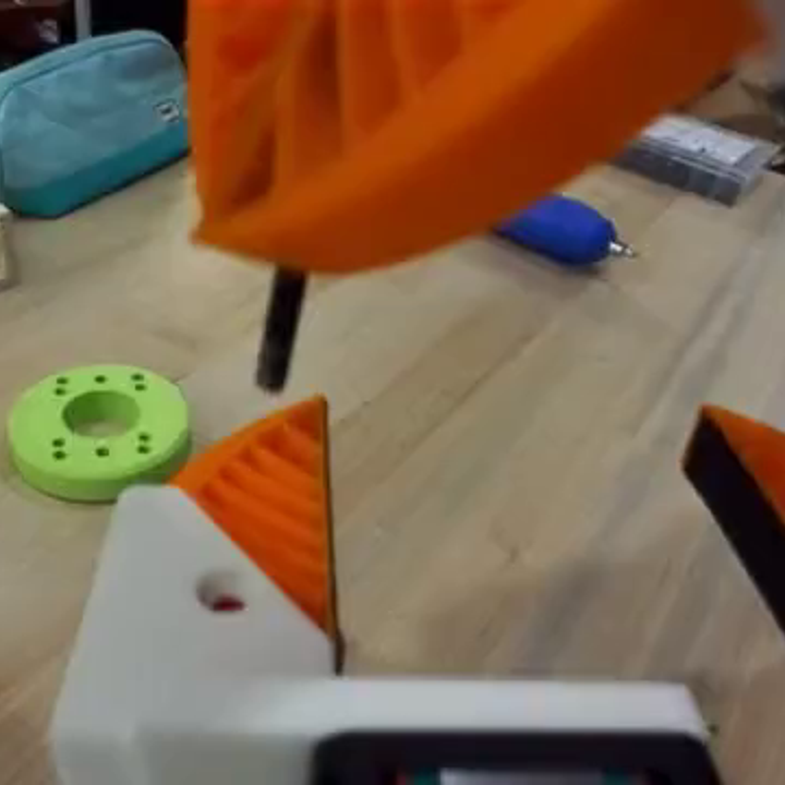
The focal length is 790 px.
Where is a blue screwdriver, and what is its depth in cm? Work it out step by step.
Pixel: (561, 227)
Endpoints: (556, 262), (583, 203)
Span in the image = sqrt((583 - 556)^2 + (262 - 203)^2) = 65 px
True span ≈ 4.9 cm
Depth = focal length * true span / span in the image = 790 * 4.9 / 65 = 59.6 cm
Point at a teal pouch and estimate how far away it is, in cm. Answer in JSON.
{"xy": [70, 123], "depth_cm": 59.2}
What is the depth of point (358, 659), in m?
0.327
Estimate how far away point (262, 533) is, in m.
0.154
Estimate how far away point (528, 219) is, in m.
0.620
